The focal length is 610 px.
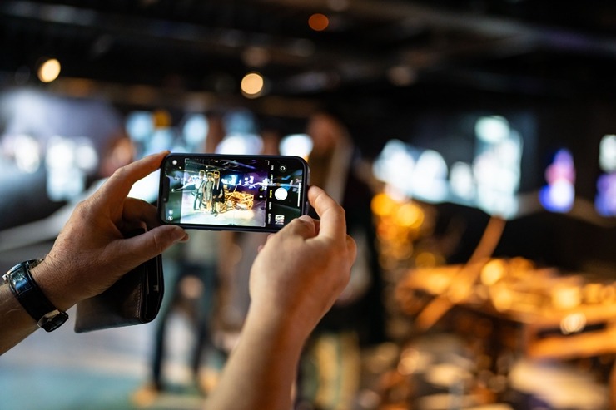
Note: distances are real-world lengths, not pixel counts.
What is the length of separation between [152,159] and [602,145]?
5.02 m

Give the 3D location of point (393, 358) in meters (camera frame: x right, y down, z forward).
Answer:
(0.52, 0.93, 3.74)

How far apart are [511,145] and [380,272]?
13.1 ft

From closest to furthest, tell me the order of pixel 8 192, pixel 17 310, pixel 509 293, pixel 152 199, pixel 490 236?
pixel 17 310, pixel 152 199, pixel 509 293, pixel 8 192, pixel 490 236

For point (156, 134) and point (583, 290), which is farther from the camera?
point (156, 134)

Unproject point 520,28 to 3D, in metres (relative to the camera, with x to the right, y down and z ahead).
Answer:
(1.14, -0.95, 3.29)

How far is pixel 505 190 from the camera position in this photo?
6.16 meters

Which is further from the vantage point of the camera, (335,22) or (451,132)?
(451,132)

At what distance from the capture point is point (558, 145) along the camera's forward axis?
18.2ft

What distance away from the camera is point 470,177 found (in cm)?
659

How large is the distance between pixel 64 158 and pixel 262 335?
5.29m

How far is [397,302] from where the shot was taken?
14.3 feet

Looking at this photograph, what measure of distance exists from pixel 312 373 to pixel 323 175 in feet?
3.41

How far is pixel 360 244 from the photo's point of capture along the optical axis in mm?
2564

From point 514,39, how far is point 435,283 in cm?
160

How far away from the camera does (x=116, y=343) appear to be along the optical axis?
377cm

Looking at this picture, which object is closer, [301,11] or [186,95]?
[301,11]

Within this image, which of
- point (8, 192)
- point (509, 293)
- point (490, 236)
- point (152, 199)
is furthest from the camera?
point (490, 236)

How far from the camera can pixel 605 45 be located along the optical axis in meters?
3.46

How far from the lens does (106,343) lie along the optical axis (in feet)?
12.1

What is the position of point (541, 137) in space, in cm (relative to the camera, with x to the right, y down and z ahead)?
(220, -63, 578)

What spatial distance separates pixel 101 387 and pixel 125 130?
2.89m

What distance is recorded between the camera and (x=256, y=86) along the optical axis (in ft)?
20.1
